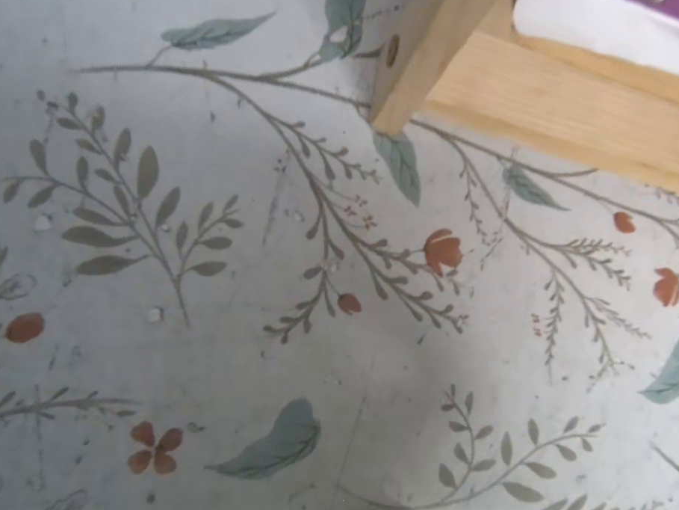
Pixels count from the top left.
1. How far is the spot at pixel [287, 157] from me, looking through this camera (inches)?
About 5.4 inches
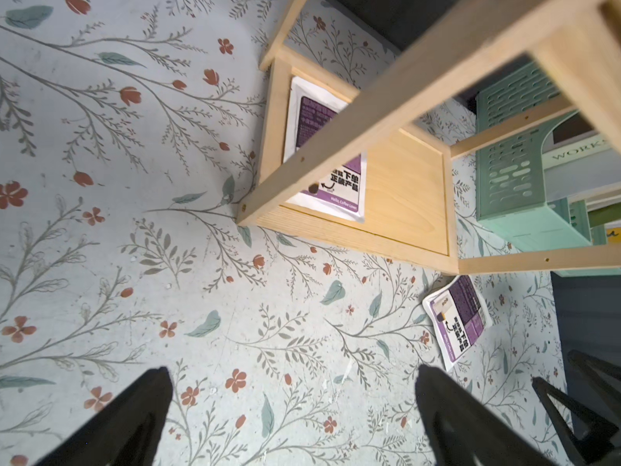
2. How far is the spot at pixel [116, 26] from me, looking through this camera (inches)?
About 8.0 inches
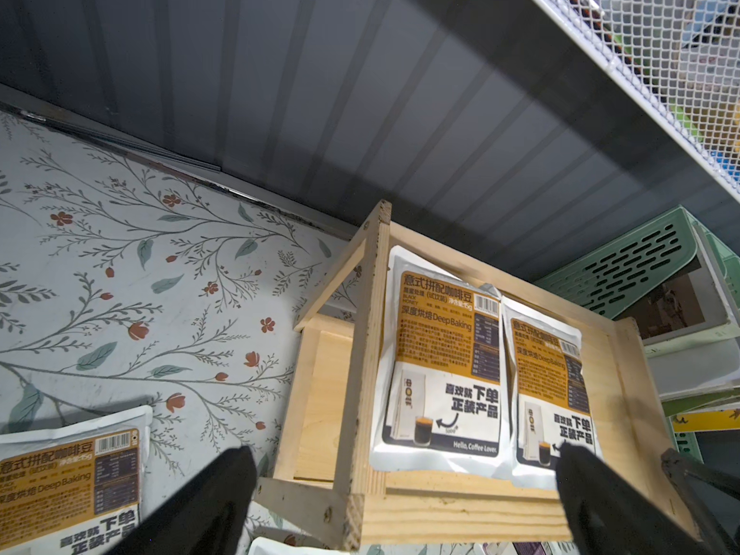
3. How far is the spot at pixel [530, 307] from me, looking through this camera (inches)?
About 10.7 inches
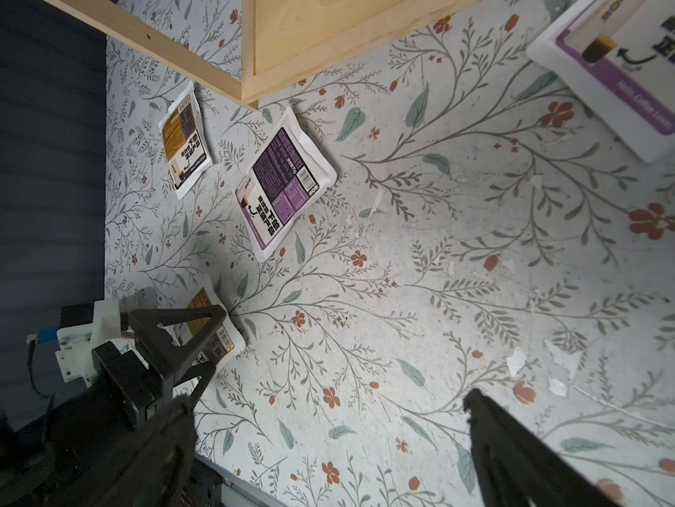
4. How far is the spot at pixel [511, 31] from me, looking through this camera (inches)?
About 7.6 inches
